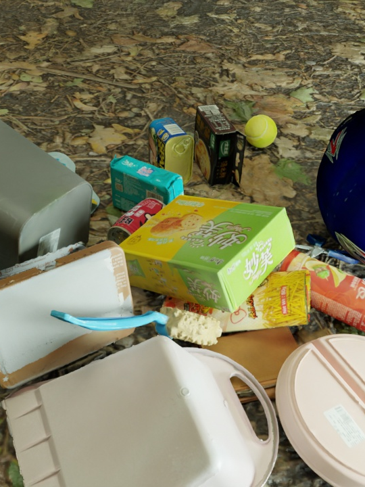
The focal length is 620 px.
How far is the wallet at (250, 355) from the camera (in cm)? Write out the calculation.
Edge pixels: (202, 347), (298, 346)
Actual size across the line of sight: about 12.5 cm
Size in pixels = sqrt((298 - 202)^2 + (347 - 346)^2) = 96 px
Depth = focal length * actual size / size in pixels = 620 * 12.5 / 96 = 80.7 cm
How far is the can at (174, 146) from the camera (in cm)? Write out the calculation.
Edge pixels: (153, 120), (188, 182)
Actual size across the line of sight: about 13.0 cm
Size in pixels = sqrt((188 - 153)^2 + (182 - 120)^2) = 71 px
Depth = focal length * actual size / size in pixels = 620 * 13.0 / 71 = 113.5 cm
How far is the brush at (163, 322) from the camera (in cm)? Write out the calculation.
Edge pixels: (53, 310), (222, 333)
Actual size across the line of sight: about 20.1 cm
Size in pixels = sqrt((222 - 53)^2 + (333 - 310)^2) = 171 px
Depth = focal length * actual size / size in pixels = 620 * 20.1 / 171 = 72.9 cm
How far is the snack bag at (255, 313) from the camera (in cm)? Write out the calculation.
Edge pixels: (163, 305), (310, 289)
Actual size across the line of sight: about 20.6 cm
Size in pixels = sqrt((310 - 163)^2 + (305 - 289)^2) = 148 px
Depth = focal length * actual size / size in pixels = 620 * 20.6 / 148 = 86.3 cm
